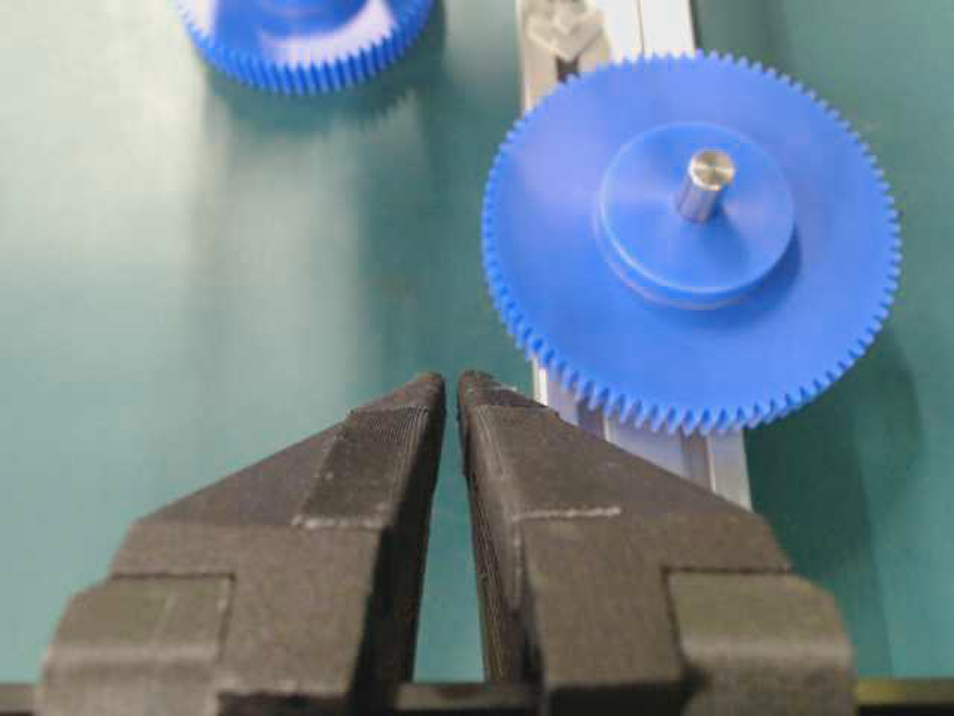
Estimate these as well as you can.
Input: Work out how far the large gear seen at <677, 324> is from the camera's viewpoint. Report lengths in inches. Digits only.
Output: 10.6
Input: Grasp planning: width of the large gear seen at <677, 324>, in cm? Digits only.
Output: 11.9
